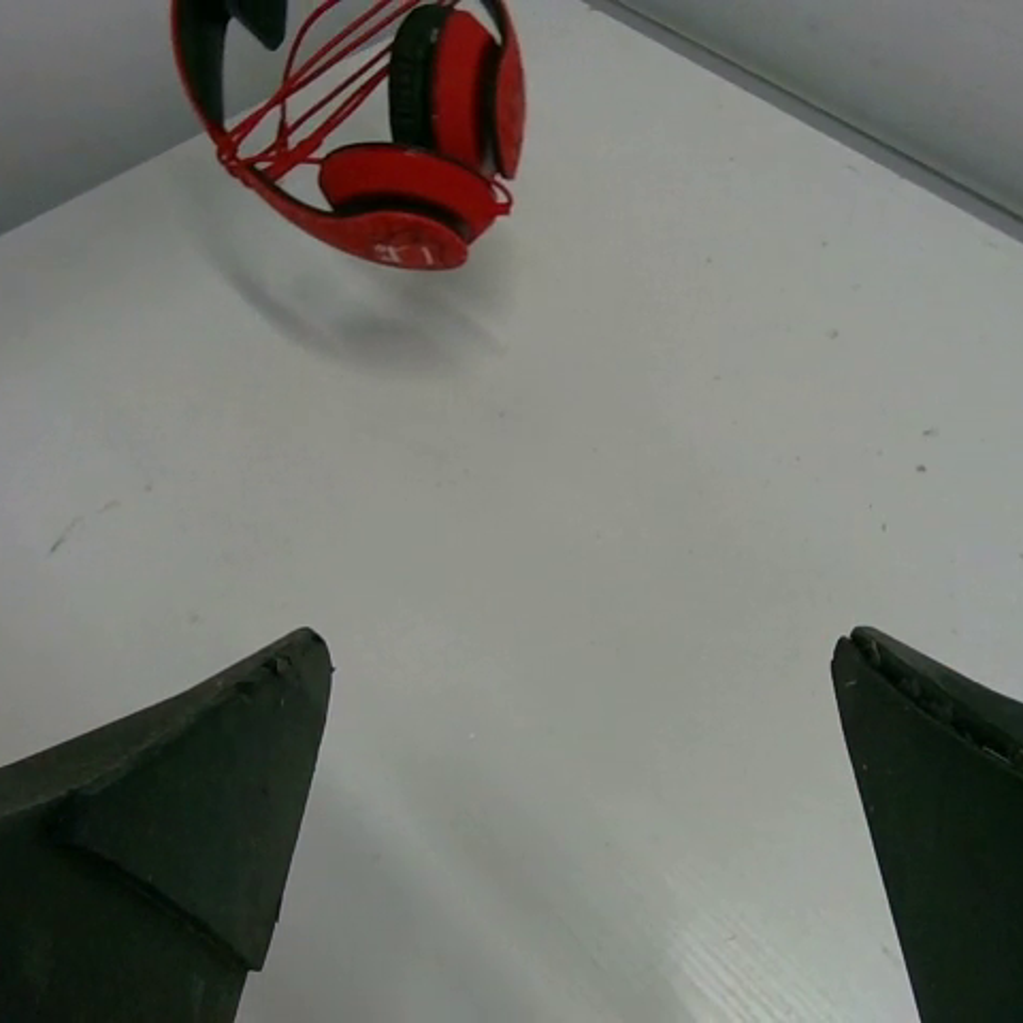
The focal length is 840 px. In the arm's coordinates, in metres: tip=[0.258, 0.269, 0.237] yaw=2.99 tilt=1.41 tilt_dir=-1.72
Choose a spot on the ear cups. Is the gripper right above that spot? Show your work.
Ear cups: at (459, 88)
Going straight down, the gripper lands at: (585, 890)
Offset right in the picture ≈ -0.052 m
Offset up in the picture ≈ 0.324 m
Picture right, in the arm's axes = (cos(yaw), sin(yaw)) = (cos(2.99), sin(2.99)) = (-0.989, 0.151)
Picture up, in the arm's axes = (-sin(yaw), cos(yaw)) = (-0.151, -0.989)
Move = offset right * picture right + offset up * picture up = -0.052 * (-0.989, 0.151) + 0.324 * (-0.151, -0.989) = (0.003, -0.328) m
Goal = tip + move = (0.258, 0.269) + (0.003, -0.328) = (0.261, -0.059) m
Distance to move = sqrt(0.003^2 + (-0.328)^2) = 0.328 m
Lined up (within 0.02 m)? 0.328 >= 0.02, so no
